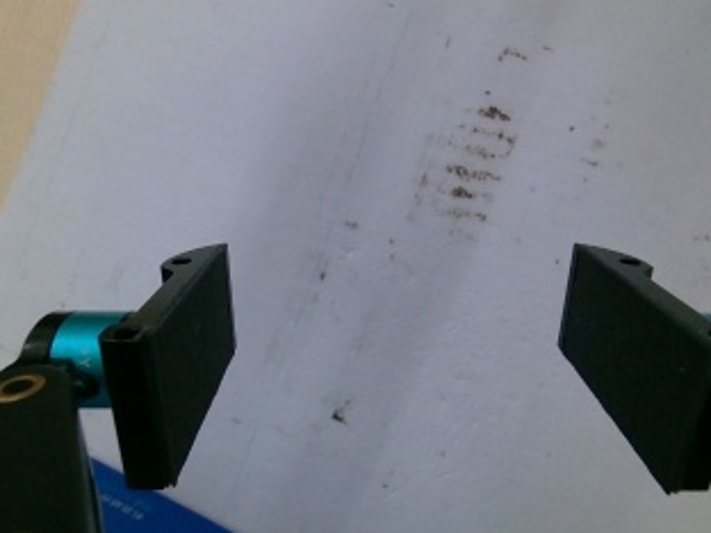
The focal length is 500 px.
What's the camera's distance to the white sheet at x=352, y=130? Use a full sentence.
The estimated depth of the white sheet at x=352, y=130 from the camera is 27.1cm.
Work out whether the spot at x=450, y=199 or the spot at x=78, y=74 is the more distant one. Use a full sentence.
Of the two, the spot at x=450, y=199 and the spot at x=78, y=74, the farther is the spot at x=78, y=74.
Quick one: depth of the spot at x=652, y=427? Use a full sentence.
The z-distance from the camera to the spot at x=652, y=427 is 8.0cm.
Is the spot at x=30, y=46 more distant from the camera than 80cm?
no
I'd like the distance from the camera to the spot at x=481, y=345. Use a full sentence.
Along the camera's viewing axis, the spot at x=481, y=345 is 25.1cm out.
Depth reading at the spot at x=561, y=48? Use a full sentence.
The z-distance from the camera to the spot at x=561, y=48 is 25.6cm.
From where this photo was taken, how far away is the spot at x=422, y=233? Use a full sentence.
The spot at x=422, y=233 has a depth from the camera of 26.0cm.
